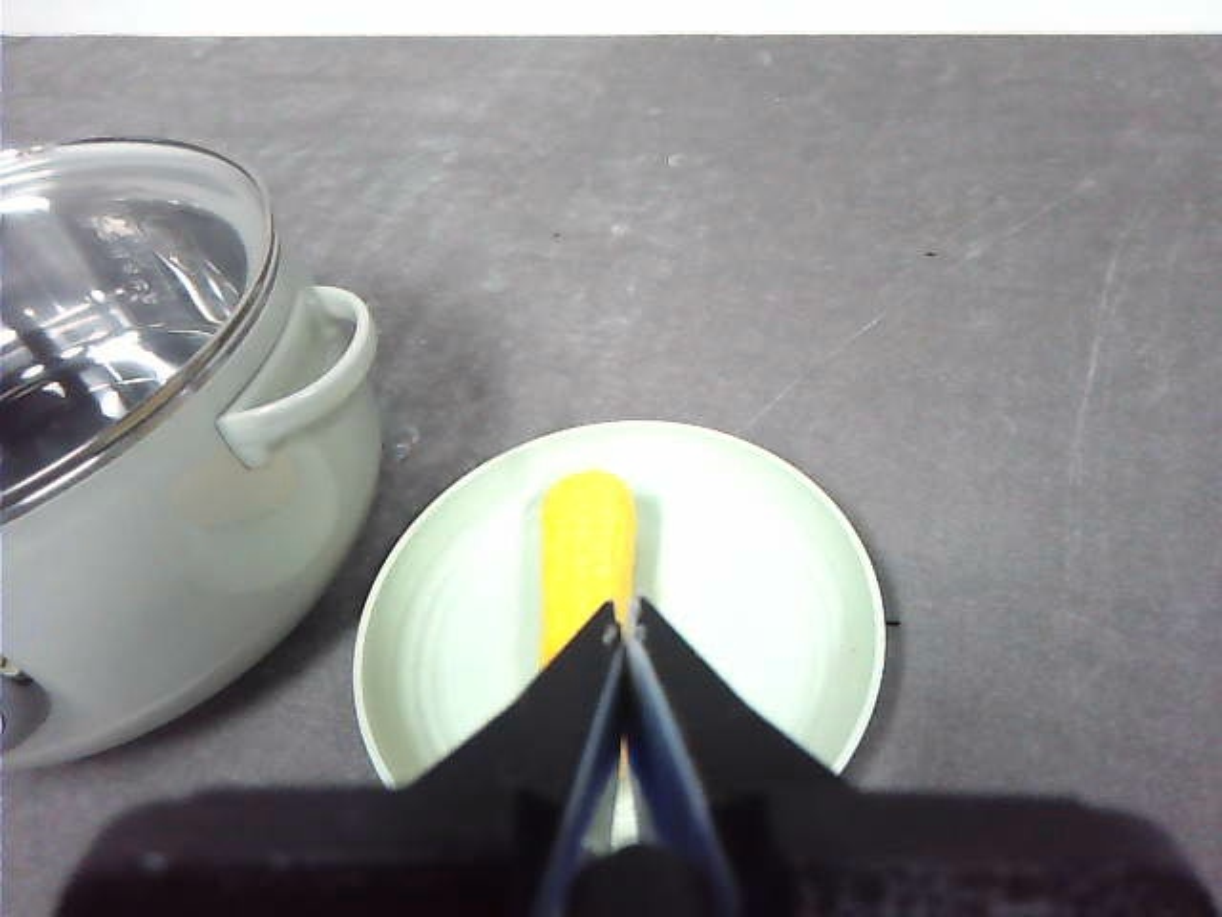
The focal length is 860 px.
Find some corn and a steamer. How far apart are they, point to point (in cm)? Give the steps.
Corn: pixel (585, 554), depth ≈ 33.1 cm
Steamer: pixel (189, 497), depth ≈ 28.2 cm
Gap across the image ≈ 12.9 cm
Depth gap = 33.1 − 28.2 = 4.9 cm
Straight-line distance = √(gap across the image² + depth gap²) = √(12.9² + 4.9²) = 13.8 cm
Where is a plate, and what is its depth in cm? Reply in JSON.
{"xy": [783, 574], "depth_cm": 35.4}
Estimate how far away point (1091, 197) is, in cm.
51.0
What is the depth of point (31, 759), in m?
0.297
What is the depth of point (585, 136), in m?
0.628
